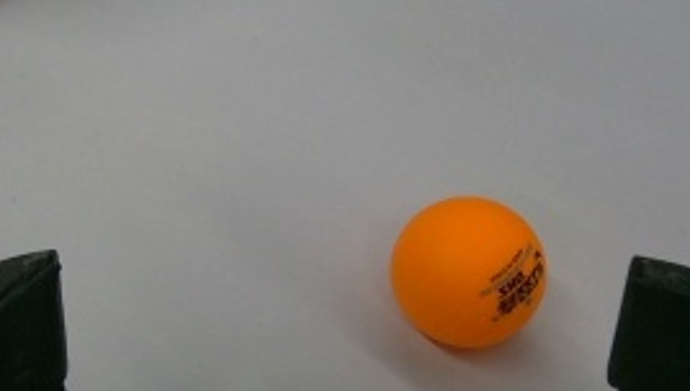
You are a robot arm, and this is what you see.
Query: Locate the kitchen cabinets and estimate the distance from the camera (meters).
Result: Not found
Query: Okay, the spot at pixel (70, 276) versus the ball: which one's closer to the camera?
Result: The ball
